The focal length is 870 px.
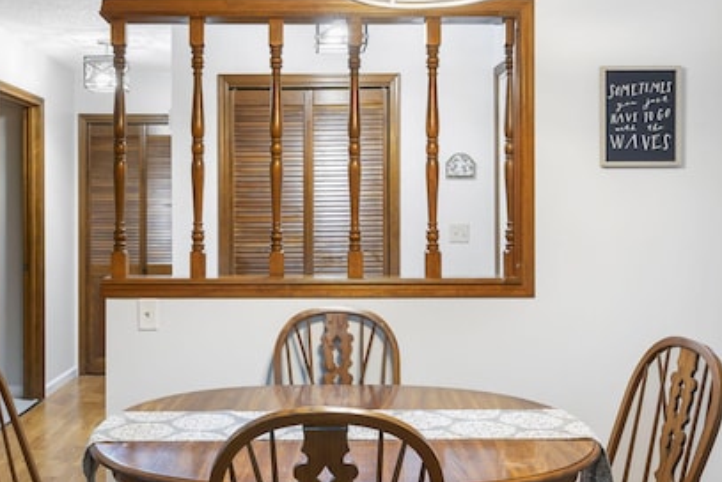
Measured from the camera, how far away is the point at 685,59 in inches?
128

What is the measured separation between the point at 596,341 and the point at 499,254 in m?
1.44

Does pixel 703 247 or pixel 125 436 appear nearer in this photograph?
pixel 125 436

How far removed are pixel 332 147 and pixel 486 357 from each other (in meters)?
1.88

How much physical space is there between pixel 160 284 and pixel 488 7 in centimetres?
156

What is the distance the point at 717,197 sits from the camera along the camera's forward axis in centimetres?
329

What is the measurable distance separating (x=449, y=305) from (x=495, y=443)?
42.4 inches

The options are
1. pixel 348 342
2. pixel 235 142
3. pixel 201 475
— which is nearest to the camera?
pixel 201 475

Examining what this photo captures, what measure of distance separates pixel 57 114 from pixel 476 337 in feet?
13.0

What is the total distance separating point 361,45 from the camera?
3.19 m

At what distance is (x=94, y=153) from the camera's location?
252 inches

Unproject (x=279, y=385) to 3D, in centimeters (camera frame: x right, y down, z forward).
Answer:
(-26, 47, 281)

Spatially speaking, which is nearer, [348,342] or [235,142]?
[348,342]

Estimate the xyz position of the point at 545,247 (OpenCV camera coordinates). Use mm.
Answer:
(679, 22, 3256)

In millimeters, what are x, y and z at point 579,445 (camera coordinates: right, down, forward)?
(529, 498, 2163)

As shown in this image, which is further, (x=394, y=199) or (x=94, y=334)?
(x=94, y=334)

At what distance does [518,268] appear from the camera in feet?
10.6

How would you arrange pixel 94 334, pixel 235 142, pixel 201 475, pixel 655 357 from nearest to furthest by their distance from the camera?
1. pixel 201 475
2. pixel 655 357
3. pixel 235 142
4. pixel 94 334

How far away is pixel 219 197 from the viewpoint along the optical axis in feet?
14.9

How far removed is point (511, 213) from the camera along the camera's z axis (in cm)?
327

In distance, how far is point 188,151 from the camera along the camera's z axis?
4484mm

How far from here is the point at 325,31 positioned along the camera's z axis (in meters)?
4.01

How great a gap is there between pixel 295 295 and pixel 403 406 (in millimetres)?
797
